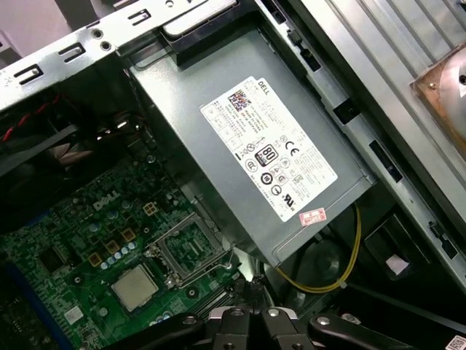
Split the photo with one vertical cut so the power supply and the cpu land in different parts: is the cpu in the left or right part? left
To centre the cpu by extending the frame, which side should I extend, right or left? left
A list sorted from nearest to farthest from the camera puts the cpu before the power supply. Is that order correct or wrong? wrong
In image coordinates where y increases downward, which object has the smaller y value: the power supply or the cpu? the power supply
